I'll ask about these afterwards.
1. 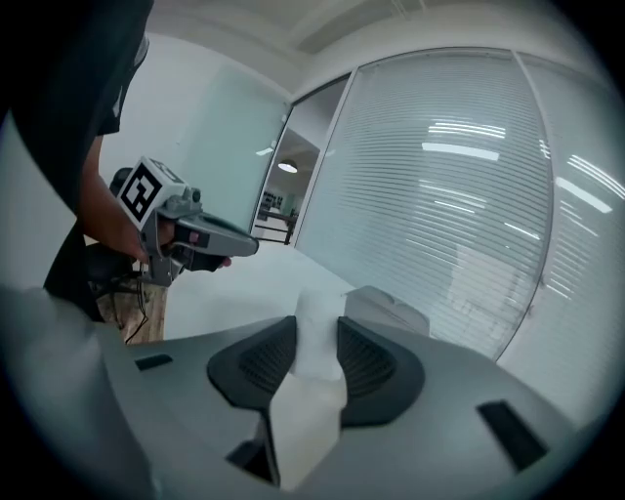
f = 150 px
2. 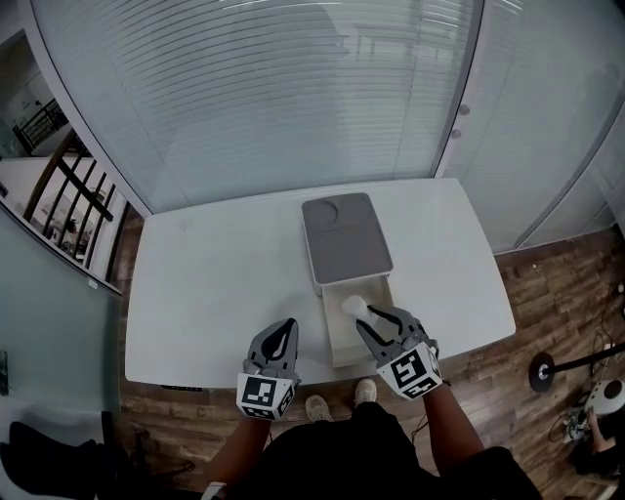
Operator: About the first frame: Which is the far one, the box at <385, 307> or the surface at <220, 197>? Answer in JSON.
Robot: {"answer": "surface at <220, 197>"}
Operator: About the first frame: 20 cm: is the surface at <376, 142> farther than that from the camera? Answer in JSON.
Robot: {"answer": true}
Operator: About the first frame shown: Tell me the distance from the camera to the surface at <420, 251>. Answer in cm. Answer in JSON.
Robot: {"answer_cm": 44.8}
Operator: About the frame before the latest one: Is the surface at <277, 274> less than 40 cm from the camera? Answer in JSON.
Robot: {"answer": false}
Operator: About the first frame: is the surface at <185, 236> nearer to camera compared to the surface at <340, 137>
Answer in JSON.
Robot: {"answer": true}
